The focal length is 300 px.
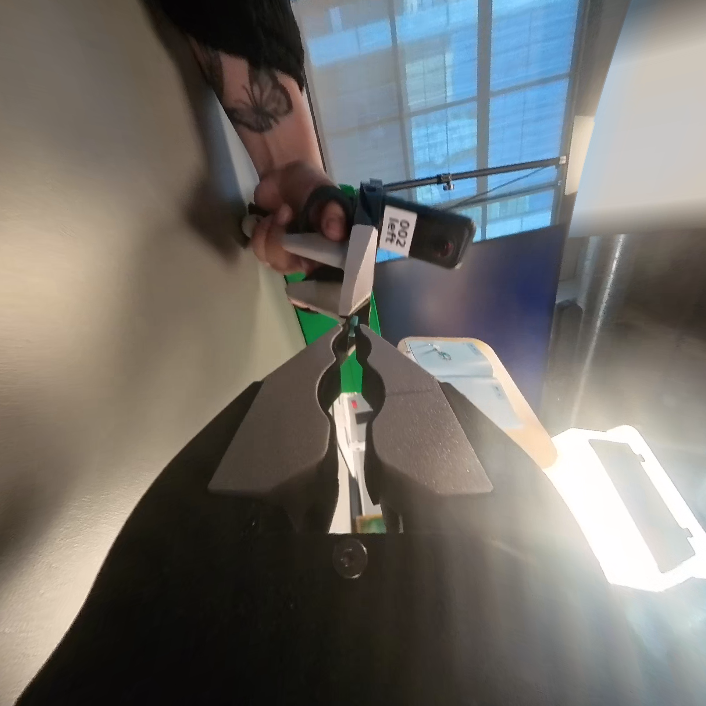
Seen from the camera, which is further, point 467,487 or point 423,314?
point 423,314

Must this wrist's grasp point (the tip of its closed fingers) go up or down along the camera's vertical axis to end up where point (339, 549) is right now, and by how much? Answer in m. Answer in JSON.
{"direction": "down", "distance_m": 0.048}

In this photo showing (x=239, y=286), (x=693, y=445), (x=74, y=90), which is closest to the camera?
(x=74, y=90)

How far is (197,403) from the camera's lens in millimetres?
140

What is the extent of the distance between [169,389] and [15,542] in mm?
64

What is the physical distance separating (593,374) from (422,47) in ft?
10.12

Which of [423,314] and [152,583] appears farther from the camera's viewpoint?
[423,314]

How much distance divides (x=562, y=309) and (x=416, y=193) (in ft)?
5.63

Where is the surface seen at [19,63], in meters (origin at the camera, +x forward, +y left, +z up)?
(0.089, 0.100, 0.087)

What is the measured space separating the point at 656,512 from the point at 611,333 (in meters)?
2.85

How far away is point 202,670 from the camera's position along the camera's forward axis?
1.54 inches

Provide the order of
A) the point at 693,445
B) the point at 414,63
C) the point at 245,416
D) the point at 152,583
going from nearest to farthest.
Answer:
the point at 152,583 < the point at 245,416 < the point at 414,63 < the point at 693,445

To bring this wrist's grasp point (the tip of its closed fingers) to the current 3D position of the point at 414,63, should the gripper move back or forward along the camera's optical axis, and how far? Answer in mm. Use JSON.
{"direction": "forward", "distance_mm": 2059}

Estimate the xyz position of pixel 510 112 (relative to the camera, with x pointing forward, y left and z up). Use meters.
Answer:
(2.394, -1.277, 1.942)

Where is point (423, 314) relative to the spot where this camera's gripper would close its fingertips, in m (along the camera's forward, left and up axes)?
(1.453, -0.382, 0.193)

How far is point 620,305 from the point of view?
2.44 meters

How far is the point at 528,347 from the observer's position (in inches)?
68.34

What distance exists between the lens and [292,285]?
0.710 ft

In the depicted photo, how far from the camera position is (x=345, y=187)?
330 millimetres

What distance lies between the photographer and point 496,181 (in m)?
2.64

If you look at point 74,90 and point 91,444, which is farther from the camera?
point 74,90

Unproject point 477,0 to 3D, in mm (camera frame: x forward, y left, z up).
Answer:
(2062, -869, 2450)

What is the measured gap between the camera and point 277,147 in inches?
9.80

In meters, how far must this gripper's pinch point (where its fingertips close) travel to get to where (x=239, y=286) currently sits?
0.11

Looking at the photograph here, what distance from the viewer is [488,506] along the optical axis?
0.202ft

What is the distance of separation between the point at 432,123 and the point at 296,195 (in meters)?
2.86

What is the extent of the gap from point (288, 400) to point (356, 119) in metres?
2.94
